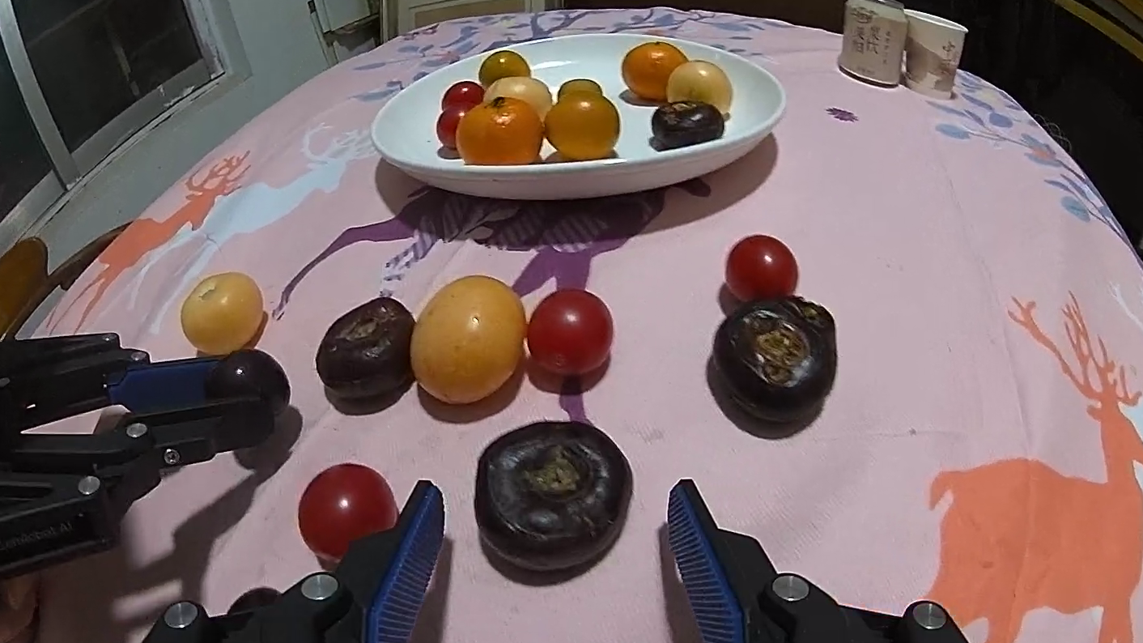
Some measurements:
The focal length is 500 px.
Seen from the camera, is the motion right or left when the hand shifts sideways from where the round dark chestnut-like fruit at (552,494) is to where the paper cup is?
right
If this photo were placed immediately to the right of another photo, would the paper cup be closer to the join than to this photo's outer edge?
no
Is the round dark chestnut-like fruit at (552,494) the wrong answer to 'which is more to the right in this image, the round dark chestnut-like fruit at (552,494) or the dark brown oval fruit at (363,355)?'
no
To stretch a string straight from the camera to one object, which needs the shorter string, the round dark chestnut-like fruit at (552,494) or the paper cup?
the round dark chestnut-like fruit
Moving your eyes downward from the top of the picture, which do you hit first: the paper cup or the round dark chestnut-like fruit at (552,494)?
the paper cup
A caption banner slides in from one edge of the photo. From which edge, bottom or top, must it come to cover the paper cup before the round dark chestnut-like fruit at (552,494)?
top
